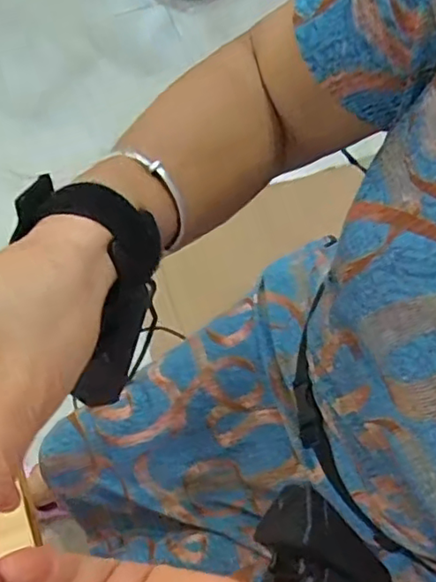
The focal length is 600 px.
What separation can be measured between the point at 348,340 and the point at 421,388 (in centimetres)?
11.1

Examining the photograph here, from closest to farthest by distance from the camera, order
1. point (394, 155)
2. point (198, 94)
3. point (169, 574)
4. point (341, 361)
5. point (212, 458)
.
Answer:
1. point (169, 574)
2. point (394, 155)
3. point (198, 94)
4. point (341, 361)
5. point (212, 458)

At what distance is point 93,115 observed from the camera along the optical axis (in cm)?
139.6

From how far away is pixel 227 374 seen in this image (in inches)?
23.23

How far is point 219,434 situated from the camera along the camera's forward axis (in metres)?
0.604

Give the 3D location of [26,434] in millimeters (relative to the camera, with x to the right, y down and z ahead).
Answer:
(-65, 49, 202)

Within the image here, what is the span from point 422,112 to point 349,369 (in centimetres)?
16.9

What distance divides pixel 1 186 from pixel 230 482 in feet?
3.032

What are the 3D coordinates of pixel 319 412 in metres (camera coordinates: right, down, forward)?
(0.078, 0.094, 0.453)

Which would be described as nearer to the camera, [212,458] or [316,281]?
[316,281]

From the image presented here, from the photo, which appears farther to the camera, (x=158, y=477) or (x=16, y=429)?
(x=158, y=477)

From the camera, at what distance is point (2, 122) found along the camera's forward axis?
128.5 cm

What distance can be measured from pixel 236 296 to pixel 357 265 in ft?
1.319

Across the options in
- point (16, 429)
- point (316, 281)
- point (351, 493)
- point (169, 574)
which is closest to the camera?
point (16, 429)

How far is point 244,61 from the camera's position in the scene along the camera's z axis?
0.355m

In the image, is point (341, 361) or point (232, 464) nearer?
point (341, 361)

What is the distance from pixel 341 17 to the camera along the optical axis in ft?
0.952

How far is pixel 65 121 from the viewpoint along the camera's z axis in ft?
4.456

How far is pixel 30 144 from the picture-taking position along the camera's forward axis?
52.09 inches

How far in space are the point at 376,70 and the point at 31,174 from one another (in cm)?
115.3

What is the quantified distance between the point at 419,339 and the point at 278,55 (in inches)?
7.38

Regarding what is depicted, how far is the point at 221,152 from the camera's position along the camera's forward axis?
12.58 inches

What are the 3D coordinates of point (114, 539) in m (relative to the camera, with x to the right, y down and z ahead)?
(-0.128, 0.306, 0.720)
